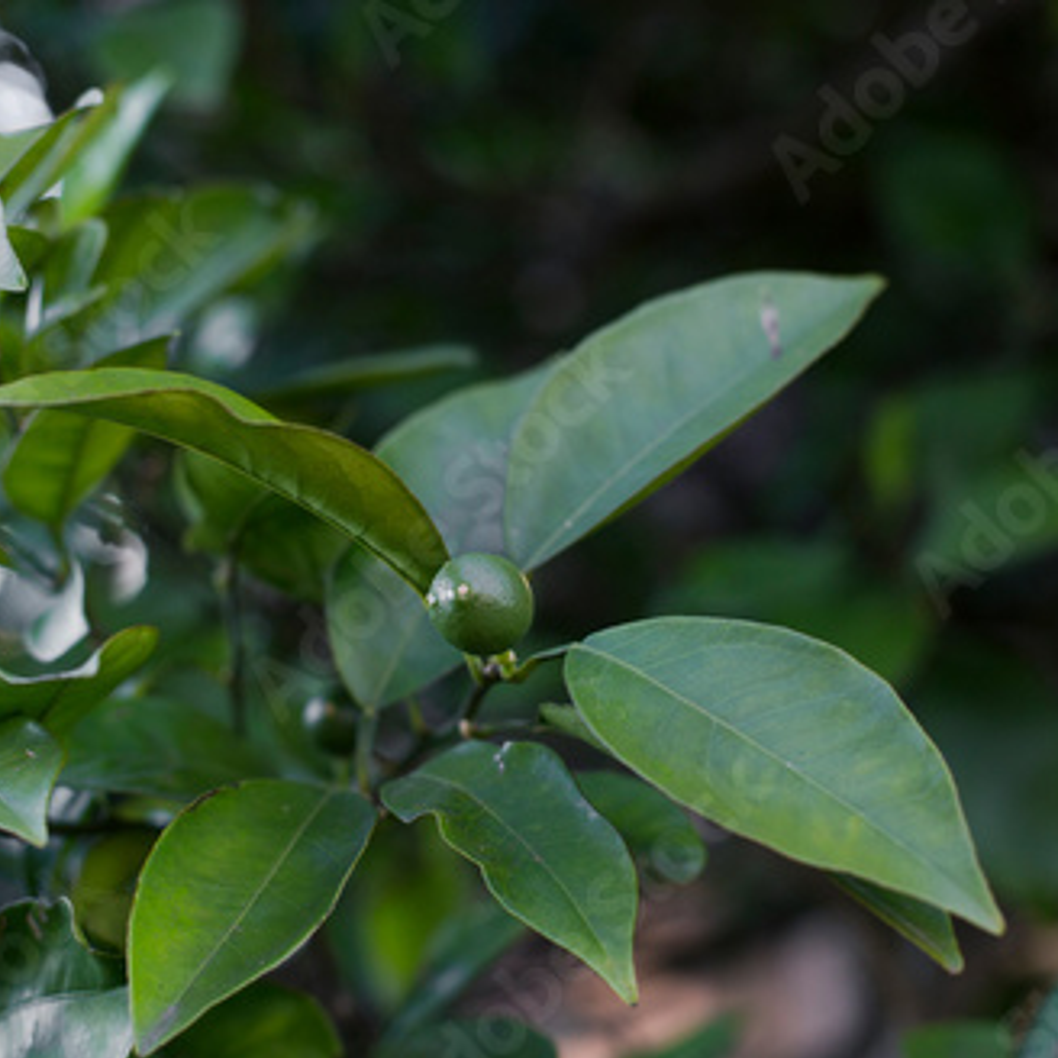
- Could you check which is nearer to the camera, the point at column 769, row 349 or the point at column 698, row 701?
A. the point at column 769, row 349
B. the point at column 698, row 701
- B. the point at column 698, row 701
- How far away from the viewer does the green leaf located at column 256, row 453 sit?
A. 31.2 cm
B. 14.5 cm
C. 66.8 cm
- A. 31.2 cm
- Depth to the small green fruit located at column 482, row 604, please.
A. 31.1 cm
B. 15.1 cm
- A. 31.1 cm
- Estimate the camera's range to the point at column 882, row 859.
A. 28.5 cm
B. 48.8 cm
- A. 28.5 cm
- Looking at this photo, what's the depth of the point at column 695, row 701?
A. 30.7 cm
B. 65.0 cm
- A. 30.7 cm
